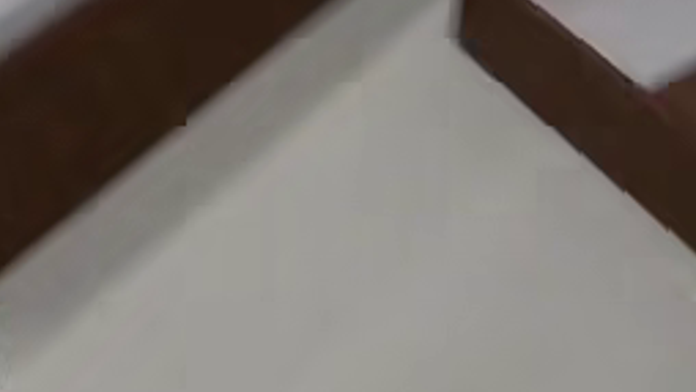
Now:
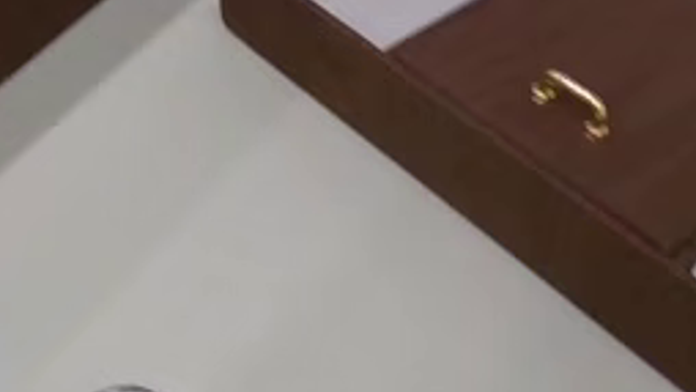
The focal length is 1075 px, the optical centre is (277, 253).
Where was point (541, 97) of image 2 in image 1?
out of view
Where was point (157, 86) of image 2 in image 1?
[384, 107]
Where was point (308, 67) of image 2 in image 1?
[551, 97]
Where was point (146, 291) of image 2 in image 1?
[372, 337]
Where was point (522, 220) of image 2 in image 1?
out of view
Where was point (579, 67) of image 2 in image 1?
out of view
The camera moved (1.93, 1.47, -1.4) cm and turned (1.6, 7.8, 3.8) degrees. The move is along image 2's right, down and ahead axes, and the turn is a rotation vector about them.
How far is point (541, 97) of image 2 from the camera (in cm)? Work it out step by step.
Match in image 1: out of view, so can't triangulate
Depth by eye ≈ 23.2 cm
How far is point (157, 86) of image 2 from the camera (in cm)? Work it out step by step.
Match in image 1: (384, 107)
Lens distortion: small
Without the rotation = (384, 107) rotated by (-1.6, -7.8, -3.8) degrees = (228, 136)
Shift in x = 228 - 157 = 71 px
Pixels from centre = 228 - 277 = -49 px
Depth = (focal length × move right - pixels from centre × move ahead) / shift = (1075 × 1.93 - (-49) × (-1.4)) / 71 = (2074.75 - 68.6) / 71 = 2006.15 / 71 = 28.3 cm
